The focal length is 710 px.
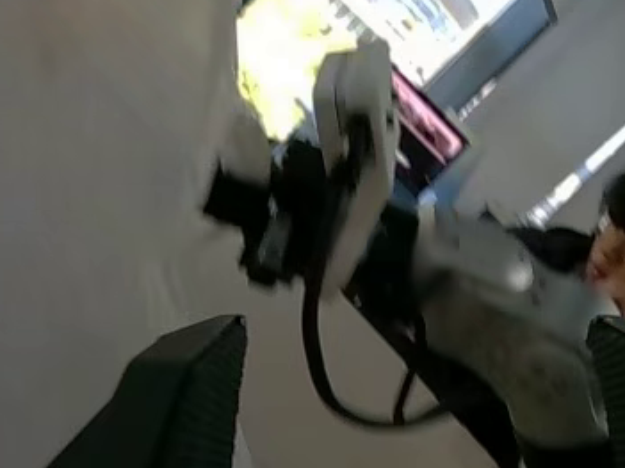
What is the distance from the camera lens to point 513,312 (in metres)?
0.311

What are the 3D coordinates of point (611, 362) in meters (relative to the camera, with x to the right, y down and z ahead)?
(0.041, 0.018, 0.094)

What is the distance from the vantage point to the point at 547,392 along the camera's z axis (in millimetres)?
309

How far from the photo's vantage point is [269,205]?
32.0cm

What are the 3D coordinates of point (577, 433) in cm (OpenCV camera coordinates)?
(12.2, 9.2, 31.1)

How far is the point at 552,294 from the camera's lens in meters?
0.315

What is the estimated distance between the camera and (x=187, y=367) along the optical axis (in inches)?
2.96

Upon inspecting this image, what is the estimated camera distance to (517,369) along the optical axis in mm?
314

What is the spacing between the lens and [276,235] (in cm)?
31.9

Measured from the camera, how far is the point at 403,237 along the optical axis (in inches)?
13.19

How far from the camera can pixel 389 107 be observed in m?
0.278
